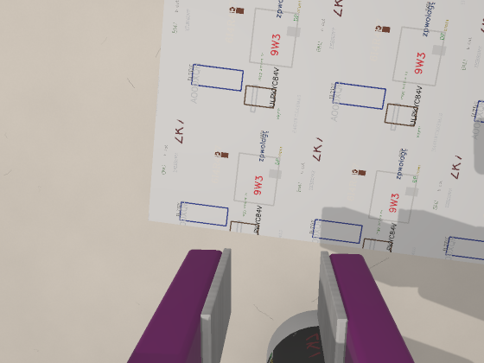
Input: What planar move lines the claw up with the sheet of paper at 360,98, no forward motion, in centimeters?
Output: Right 4.4 centimetres / up 5.4 centimetres.
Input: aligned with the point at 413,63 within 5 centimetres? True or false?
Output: False.
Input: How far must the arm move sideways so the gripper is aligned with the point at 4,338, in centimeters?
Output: Left 16.6 centimetres.
